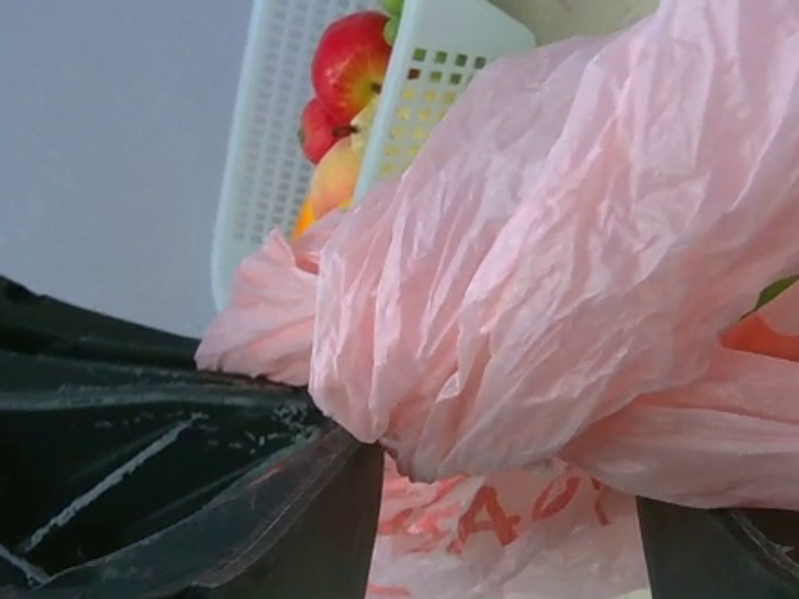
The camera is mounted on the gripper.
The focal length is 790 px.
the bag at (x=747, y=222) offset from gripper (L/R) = right by 30 mm
